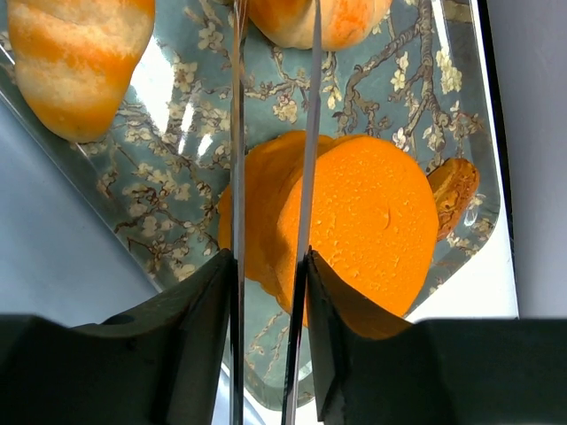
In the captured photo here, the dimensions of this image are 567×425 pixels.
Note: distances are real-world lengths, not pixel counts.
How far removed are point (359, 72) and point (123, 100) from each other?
0.531 ft

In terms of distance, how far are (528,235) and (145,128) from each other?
44.7 centimetres

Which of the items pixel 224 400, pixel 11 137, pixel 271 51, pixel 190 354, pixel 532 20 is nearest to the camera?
pixel 190 354

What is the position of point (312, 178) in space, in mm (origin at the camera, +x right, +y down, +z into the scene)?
(13, -18, 159)

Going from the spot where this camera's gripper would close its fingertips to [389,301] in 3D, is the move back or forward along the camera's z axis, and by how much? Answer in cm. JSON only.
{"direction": "forward", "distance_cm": 5.3}

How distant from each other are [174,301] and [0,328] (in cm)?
5.5

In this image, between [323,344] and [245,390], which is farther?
[245,390]

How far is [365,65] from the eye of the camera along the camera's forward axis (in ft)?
0.833

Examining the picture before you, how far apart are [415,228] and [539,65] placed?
246 millimetres

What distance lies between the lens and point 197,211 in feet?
0.747

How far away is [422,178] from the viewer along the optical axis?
197 millimetres

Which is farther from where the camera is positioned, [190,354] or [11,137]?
[11,137]

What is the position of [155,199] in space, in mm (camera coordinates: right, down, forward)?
(-79, -11, 214)

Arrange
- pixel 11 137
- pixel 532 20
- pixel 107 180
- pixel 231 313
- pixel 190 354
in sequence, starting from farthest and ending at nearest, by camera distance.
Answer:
pixel 532 20 > pixel 107 180 > pixel 11 137 > pixel 231 313 > pixel 190 354

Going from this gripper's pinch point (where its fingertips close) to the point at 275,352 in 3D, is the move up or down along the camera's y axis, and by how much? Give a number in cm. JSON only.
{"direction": "down", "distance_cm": 9.8}

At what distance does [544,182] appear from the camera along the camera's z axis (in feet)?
1.220

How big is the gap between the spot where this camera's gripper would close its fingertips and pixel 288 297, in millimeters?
32

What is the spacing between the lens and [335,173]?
0.557 ft

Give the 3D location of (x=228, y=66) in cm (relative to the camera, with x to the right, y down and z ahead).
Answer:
(-3.4, -9.2, 21.0)

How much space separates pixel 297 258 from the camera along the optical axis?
14.8 centimetres

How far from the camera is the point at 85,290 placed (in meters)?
0.208

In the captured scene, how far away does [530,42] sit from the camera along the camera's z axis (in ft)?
1.029

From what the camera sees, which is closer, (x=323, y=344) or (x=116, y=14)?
(x=323, y=344)

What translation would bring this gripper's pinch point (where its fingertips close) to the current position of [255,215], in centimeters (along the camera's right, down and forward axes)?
(-0.8, -1.8, 3.2)

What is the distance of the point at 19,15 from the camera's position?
14.4 cm

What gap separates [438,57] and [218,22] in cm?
18.7

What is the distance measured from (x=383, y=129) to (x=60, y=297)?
0.253 meters
